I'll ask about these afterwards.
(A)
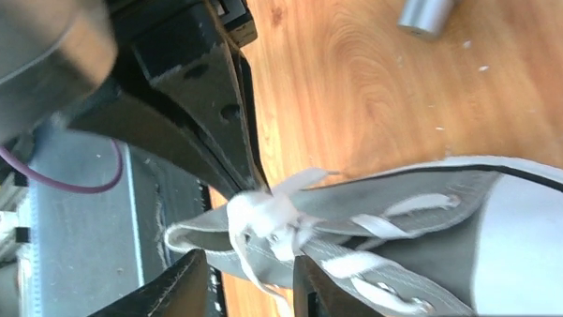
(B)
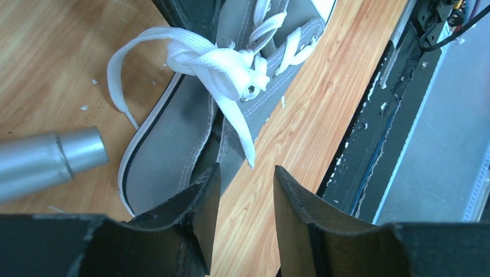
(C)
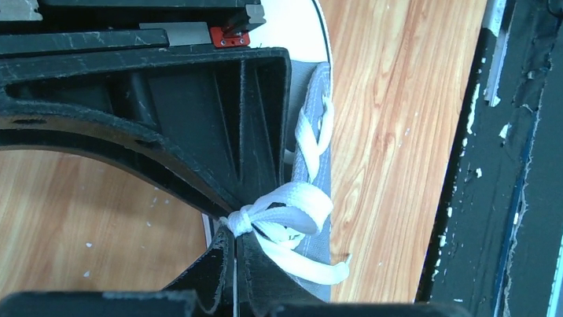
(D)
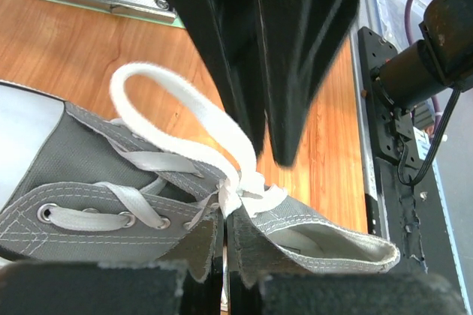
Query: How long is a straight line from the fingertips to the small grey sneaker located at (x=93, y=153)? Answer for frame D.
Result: Estimated at 0.066 metres.
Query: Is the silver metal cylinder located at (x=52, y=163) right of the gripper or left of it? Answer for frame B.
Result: Left.
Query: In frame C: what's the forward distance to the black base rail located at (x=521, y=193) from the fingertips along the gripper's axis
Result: Looks like 0.095 metres.
